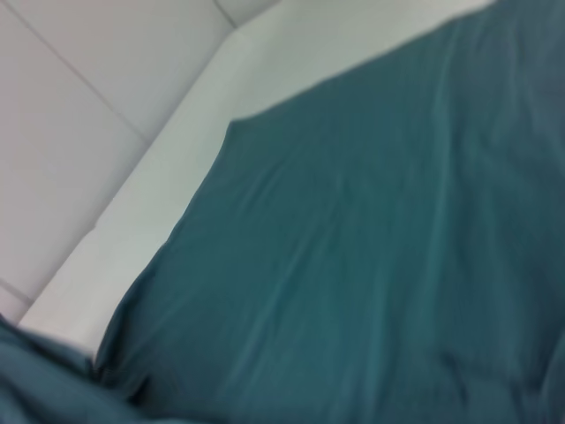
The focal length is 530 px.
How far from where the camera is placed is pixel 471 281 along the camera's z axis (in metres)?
0.333

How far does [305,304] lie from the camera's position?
16.90 inches

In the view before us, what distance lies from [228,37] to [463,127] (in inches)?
37.86

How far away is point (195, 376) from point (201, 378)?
0.40 inches

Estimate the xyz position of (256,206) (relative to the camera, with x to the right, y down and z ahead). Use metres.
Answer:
(-0.035, -0.009, 0.602)

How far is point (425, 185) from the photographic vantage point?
0.425 metres

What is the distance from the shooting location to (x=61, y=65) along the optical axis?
1014 millimetres

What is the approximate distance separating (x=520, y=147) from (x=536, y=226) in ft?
0.261

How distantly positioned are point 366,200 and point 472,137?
3.95 inches

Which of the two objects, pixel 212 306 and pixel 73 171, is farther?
pixel 73 171

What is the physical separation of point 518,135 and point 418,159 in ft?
0.280

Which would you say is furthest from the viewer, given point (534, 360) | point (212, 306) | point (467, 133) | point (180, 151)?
point (180, 151)

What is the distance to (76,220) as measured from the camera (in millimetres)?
1009

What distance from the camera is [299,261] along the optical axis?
473 mm

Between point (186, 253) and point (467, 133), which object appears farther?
point (186, 253)

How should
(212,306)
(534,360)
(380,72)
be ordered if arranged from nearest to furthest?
1. (534,360)
2. (212,306)
3. (380,72)

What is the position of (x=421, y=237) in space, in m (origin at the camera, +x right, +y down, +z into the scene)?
(0.097, 0.017, 0.388)

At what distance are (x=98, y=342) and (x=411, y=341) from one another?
1.479 ft

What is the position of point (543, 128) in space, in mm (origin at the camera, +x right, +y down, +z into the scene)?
(182, -61, 385)

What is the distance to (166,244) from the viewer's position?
27.33 inches

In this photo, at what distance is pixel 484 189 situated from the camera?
1.239ft

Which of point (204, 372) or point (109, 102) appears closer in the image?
point (204, 372)

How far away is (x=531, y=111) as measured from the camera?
1.327 ft
